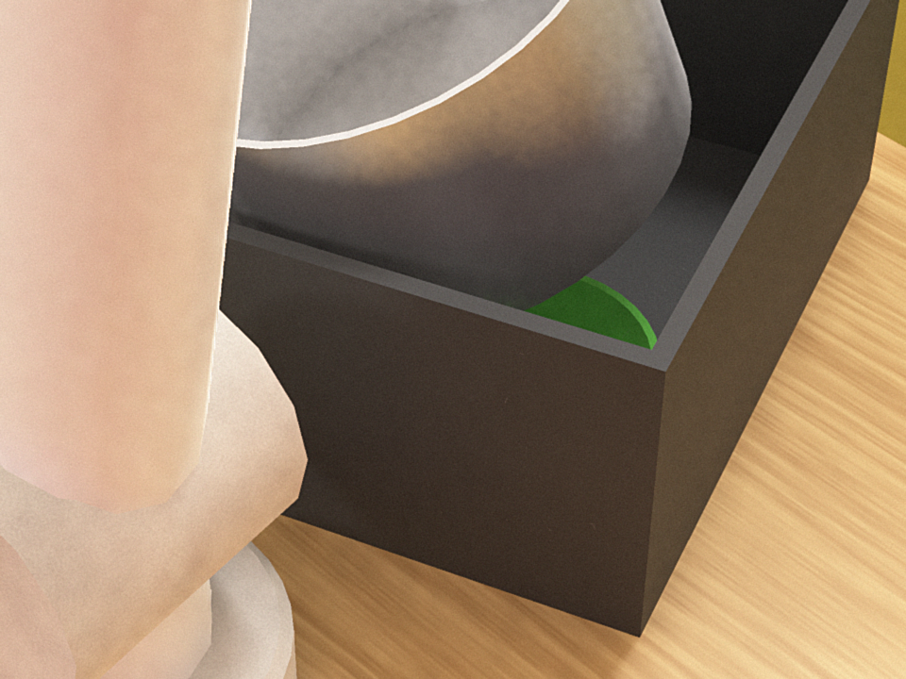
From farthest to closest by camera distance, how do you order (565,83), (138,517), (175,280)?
1. (565,83)
2. (138,517)
3. (175,280)

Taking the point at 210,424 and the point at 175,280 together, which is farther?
the point at 210,424

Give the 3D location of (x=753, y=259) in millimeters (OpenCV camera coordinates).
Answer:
(97, -26, 740)

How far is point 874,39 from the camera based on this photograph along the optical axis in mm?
834

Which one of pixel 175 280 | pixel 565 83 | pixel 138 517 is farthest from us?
pixel 565 83

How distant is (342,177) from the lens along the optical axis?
2.292 feet

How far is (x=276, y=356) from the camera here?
732 mm

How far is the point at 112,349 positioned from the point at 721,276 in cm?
21.6

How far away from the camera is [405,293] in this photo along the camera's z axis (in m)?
0.69

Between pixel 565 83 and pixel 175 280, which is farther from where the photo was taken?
pixel 565 83

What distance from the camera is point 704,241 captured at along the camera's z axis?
88.7 cm

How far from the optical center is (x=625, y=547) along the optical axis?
2.365 feet

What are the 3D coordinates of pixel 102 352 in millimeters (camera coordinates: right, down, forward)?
(-86, 3, 564)

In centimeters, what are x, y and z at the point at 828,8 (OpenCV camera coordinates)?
(14.2, -12.5, 86.9)

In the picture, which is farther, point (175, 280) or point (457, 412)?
point (457, 412)

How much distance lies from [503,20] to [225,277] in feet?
0.60

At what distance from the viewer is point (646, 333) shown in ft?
2.64

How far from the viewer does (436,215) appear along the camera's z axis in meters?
0.71

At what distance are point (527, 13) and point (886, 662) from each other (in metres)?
0.27

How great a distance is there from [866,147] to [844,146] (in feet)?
0.17

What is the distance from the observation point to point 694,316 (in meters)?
0.68

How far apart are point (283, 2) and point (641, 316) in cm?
17.2

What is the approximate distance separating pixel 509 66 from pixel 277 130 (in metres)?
0.18
